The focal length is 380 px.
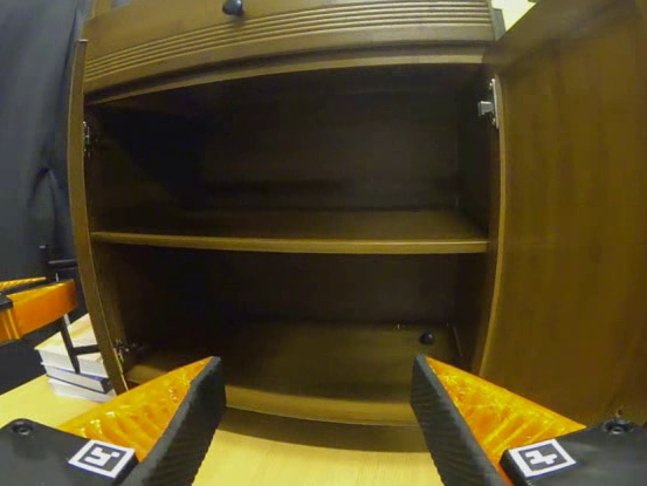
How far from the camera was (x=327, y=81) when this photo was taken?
16.45 inches

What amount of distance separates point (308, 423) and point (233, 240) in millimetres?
417

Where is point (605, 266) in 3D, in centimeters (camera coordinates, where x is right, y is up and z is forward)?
(14.9, -1.9, 15.7)

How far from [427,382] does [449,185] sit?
1.959ft

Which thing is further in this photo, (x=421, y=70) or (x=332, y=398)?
(x=332, y=398)

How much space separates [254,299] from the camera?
818 millimetres

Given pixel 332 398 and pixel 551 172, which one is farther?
pixel 332 398

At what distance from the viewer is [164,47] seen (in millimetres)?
361

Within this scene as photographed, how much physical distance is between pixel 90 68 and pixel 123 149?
158 millimetres

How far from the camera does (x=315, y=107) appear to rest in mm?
656

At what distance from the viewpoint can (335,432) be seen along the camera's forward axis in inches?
22.26

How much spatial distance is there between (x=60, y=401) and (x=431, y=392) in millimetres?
705

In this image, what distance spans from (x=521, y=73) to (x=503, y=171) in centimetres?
10.8

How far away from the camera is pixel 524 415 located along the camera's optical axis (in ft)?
0.310

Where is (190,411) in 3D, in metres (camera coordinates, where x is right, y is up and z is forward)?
(-0.044, -0.065, 0.109)

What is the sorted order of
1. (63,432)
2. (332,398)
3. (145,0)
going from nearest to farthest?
(63,432) → (145,0) → (332,398)

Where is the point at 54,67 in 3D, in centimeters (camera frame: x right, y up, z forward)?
(-84.1, 58.9, 81.0)

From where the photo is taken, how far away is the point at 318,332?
2.489ft

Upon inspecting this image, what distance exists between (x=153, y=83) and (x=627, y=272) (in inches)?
19.46

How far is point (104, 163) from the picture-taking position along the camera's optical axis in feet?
1.535

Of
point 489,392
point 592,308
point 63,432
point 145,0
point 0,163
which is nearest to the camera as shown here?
point 63,432

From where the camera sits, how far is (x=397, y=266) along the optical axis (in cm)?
74.7

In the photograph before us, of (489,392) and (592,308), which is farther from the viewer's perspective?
(592,308)
